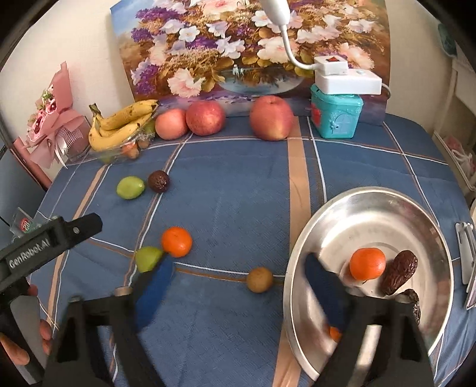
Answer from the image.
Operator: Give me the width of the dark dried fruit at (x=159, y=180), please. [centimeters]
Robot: Just about 3.4 cm.
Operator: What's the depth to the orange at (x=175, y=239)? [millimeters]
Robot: It's roughly 190 mm from the lens.
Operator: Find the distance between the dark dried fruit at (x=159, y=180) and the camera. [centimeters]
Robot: About 25.3 cm.
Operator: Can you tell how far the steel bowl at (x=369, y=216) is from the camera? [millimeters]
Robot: That's 181 mm.
